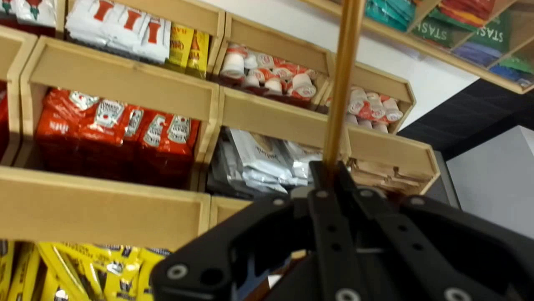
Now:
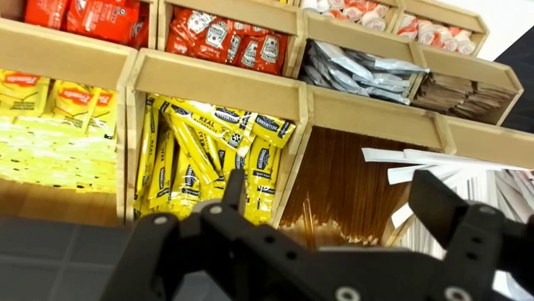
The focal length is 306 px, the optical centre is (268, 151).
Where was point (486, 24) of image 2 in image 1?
[413, 93]
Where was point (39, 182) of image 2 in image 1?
out of view
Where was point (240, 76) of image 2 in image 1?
[126, 194]
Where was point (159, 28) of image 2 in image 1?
[23, 109]
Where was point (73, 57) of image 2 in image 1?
out of view
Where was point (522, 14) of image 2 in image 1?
[445, 84]
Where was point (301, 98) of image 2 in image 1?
[202, 217]
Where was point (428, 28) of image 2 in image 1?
[359, 95]
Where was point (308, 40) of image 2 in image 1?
[222, 127]
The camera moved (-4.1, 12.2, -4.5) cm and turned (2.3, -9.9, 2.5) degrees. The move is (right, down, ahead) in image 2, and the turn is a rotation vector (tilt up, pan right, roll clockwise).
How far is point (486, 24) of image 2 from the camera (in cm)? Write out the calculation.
Same point in image 1: (413, 93)
Lens distortion: small
Without the rotation = (413, 93) rotated by (-2.3, 9.9, -2.5) degrees = (480, 92)
Shift in y = 92 − 24 = 68 px
Pixels from centre = 92 − 151 = -59 px
Depth = (focal length × move down − pixels from centre × move ahead) ÷ shift = (306 × 12.2 − (-59) × (-4.5)) ÷ 68 = (3733.2 − 265.5) ÷ 68 = 3467.7 ÷ 68 = 51.0 cm
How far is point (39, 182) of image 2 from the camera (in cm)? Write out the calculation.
Same point in image 1: out of view, so can't triangulate
Depth ≈ 37.6 cm
